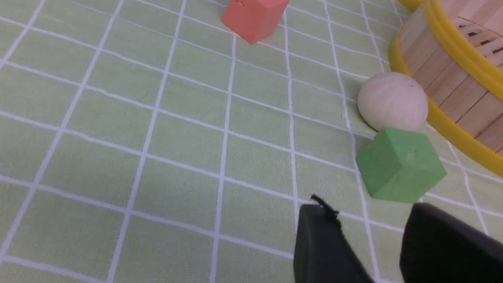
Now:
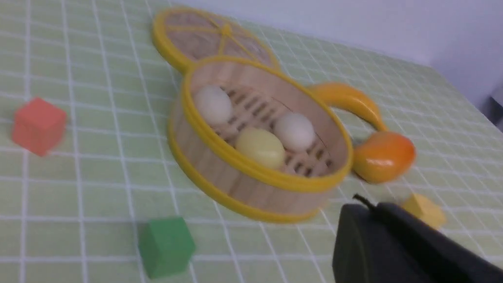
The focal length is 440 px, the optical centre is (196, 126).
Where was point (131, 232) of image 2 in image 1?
[348, 143]
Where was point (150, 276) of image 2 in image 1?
[372, 194]
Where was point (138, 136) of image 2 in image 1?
[355, 52]
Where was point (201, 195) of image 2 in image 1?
[433, 132]
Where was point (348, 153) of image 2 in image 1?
out of view
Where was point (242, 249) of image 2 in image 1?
[489, 206]
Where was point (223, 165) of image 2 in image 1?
[479, 93]
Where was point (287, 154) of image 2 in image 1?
out of view
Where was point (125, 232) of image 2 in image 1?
[341, 142]
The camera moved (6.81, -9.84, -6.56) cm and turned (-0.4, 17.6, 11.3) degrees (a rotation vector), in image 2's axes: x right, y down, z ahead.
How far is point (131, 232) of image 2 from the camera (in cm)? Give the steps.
Same point in image 1: (348, 143)
Lens distortion: small
With the camera's turn undone = (348, 143) rotated by (0.4, -17.6, -11.3) degrees = (208, 124)
Disparity in y = 124 - 232 = -108 px
Pixels from centre = 124 - 126 = -2 px
Depth = (focal length * move down - pixels from centre * move ahead) / disparity = (440 * (-9.84) - (-2) * (-6.56)) / (-108) = (-4329.6 - 13.12) / (-108) = -4342.72 / (-108) = 40.2 cm
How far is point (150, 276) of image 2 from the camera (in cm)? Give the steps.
Same point in image 1: (372, 194)
Lens distortion: small
With the camera's turn undone = (372, 194) rotated by (0.4, -17.6, -11.3) degrees = (238, 166)
Disparity in y = 166 - 276 = -110 px
Pixels from centre = 166 - 126 = 40 px
Depth = (focal length * move down - pixels from centre * move ahead) / disparity = (440 * (-9.84) - 40 * (-6.56)) / (-110) = (-4329.6 - (-262.4)) / (-110) = -4067.2 / (-110) = 37.0 cm
